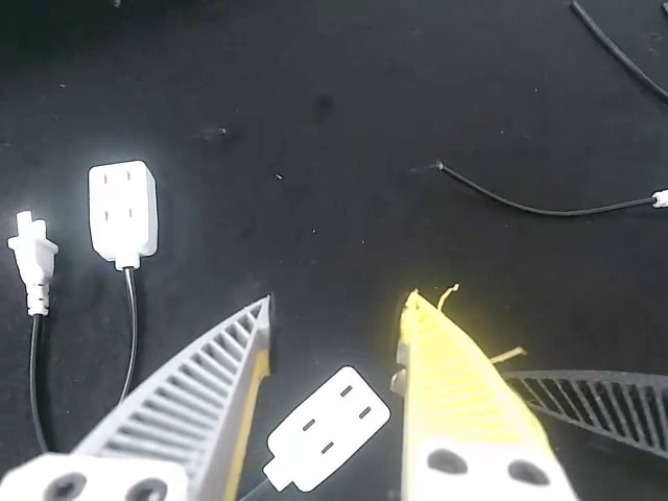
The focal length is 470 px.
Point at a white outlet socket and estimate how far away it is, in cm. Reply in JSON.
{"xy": [329, 428], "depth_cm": 21.9}
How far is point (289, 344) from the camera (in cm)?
23.9
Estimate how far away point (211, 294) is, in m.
0.252
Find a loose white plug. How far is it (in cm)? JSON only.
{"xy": [31, 256], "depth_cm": 24.5}
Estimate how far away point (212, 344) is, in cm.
10.6
